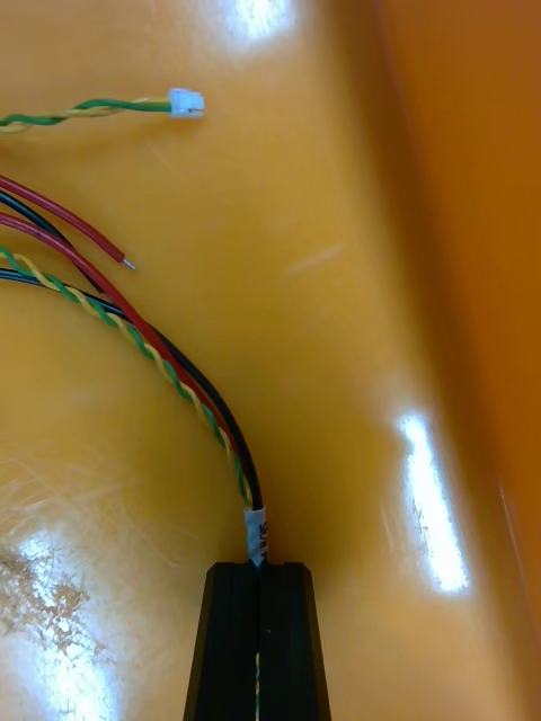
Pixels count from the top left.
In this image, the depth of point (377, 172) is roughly 8.1 cm.
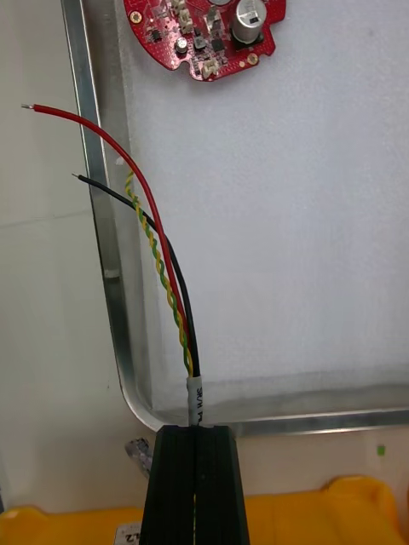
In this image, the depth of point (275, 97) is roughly 19.7 cm.
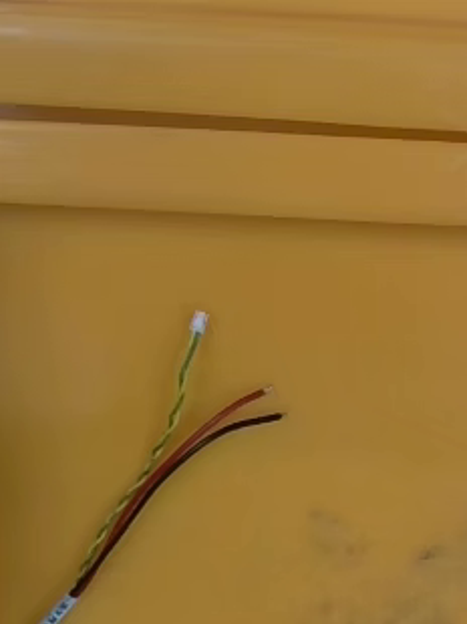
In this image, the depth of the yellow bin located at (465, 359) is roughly 21.9 cm.
